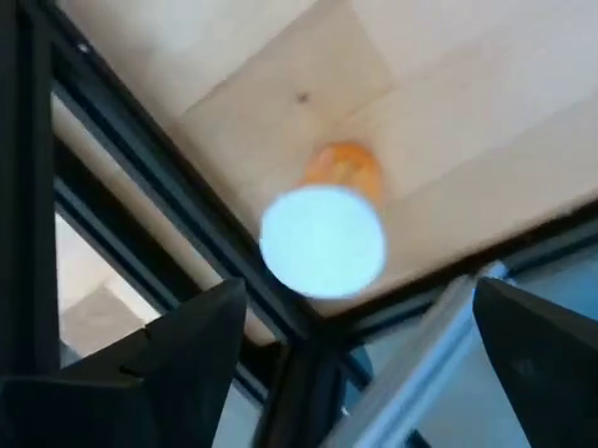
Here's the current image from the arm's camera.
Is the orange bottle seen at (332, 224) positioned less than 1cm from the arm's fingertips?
nope

